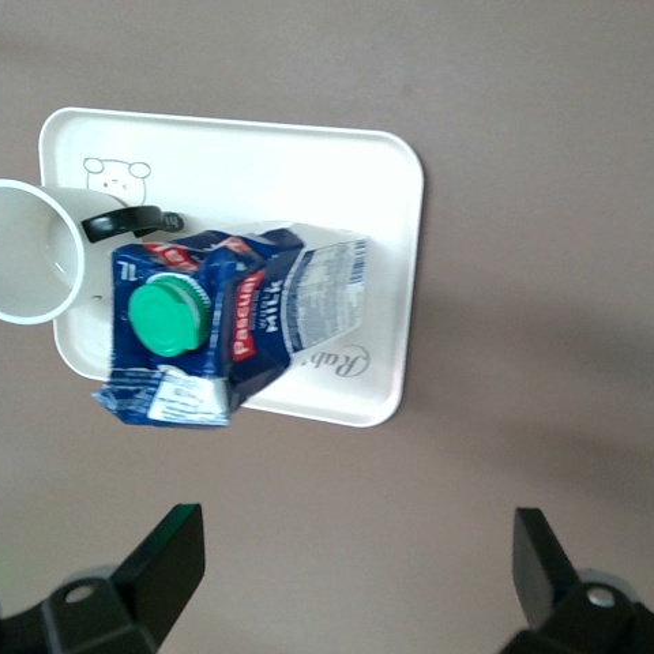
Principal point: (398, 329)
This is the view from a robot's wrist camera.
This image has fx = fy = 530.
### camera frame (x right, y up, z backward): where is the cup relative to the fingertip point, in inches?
[-10.8, 5.0, -9.7]

